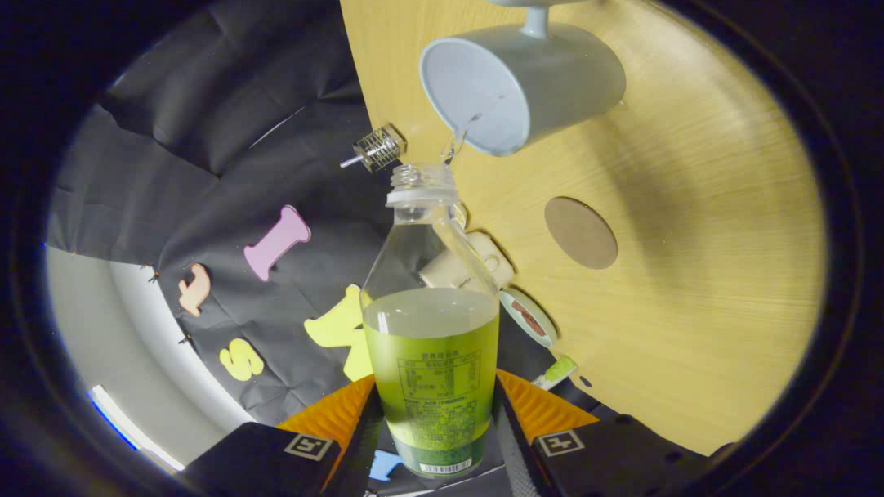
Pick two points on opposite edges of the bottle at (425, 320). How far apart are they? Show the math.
Actual size ≈ 5.6 cm
Endpoints: (364, 327), (497, 313)
Size in the image = √((497 − 364)² + (327 − 313)²) = 134 px
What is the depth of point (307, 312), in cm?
83.1
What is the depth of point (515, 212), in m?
0.402
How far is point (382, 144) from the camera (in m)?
0.502
